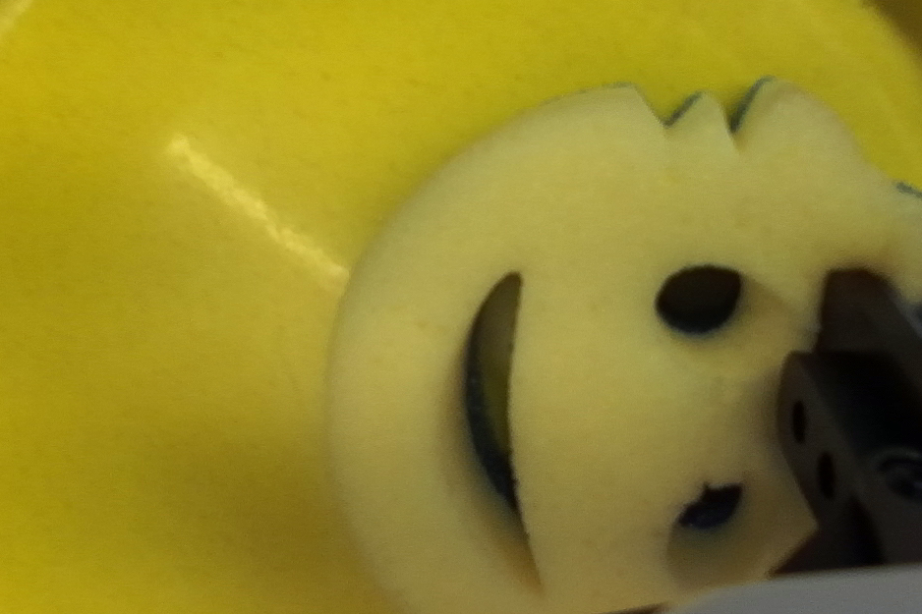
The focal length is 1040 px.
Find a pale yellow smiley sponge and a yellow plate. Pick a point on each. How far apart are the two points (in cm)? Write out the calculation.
Pale yellow smiley sponge: at (603, 250), depth ≈ 16.1 cm
Yellow plate: at (134, 317), depth ≈ 20.7 cm
Difference in the image plane ≈ 8.8 cm
Depth difference = 20.7 − 16.1 = 4.6 cm
Straight-line distance = √(difference in the image plane² + depth difference²) = √(8.8² + 4.6²) = 9.9 cm
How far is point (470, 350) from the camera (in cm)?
17.6
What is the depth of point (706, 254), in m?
0.158
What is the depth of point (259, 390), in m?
0.208
